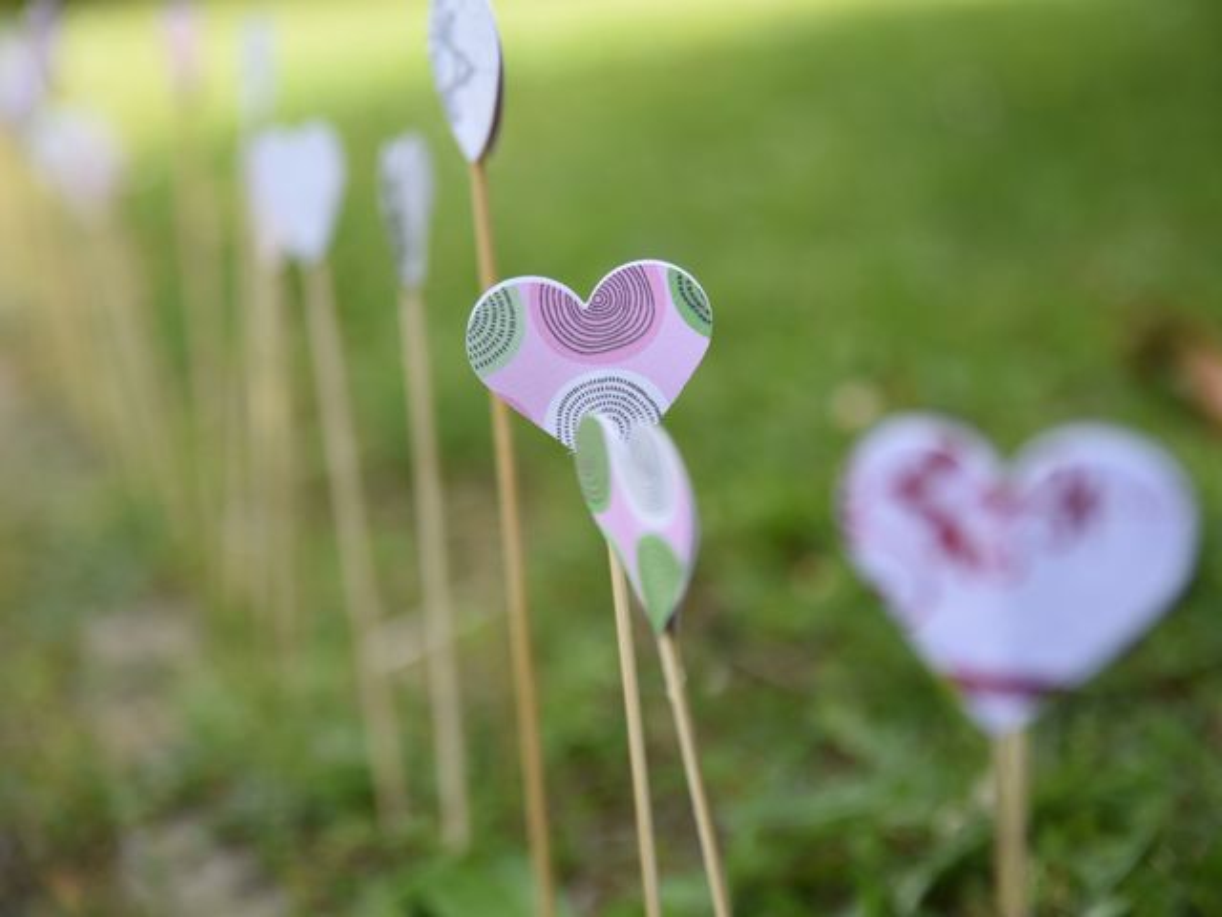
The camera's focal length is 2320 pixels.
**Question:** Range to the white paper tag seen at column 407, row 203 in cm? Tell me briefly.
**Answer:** Roughly 85.6 centimeters from the viewpoint.

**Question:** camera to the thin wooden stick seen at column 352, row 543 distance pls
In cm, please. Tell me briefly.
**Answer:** I'd estimate 98.1 centimeters.

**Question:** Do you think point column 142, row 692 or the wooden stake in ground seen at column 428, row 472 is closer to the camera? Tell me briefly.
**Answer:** The wooden stake in ground seen at column 428, row 472 is closer to the camera.

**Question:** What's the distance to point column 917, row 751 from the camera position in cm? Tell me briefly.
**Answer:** Approximately 98.9 centimeters.

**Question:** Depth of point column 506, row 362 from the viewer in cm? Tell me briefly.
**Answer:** About 69.6 centimeters.

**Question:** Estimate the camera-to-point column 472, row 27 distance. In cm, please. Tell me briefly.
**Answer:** Point column 472, row 27 sits about 74.2 centimeters away.

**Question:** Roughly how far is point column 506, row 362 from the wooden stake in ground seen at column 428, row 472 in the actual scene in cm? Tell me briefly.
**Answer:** I'd say 21.3 centimeters.

